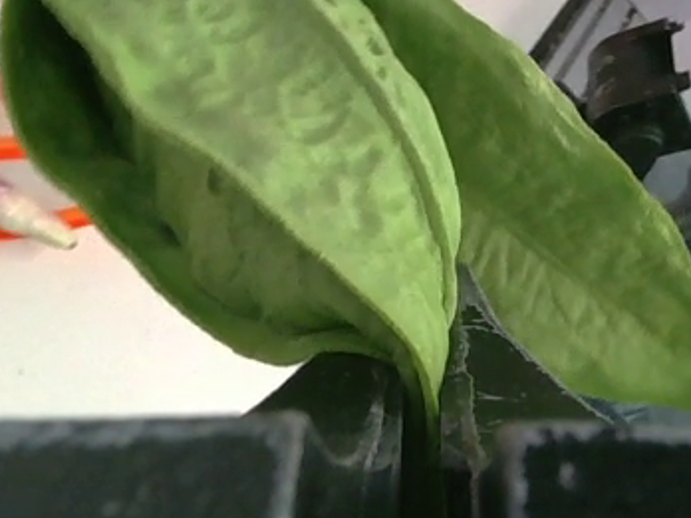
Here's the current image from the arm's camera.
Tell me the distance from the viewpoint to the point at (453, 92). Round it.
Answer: 0.15 m.
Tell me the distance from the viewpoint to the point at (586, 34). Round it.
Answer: 0.70 m.
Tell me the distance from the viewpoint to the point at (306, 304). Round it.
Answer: 0.10 m.
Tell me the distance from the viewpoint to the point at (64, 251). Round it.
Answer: 0.38 m.
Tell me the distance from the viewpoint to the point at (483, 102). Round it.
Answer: 0.16 m.
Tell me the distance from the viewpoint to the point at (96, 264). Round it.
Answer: 0.39 m.
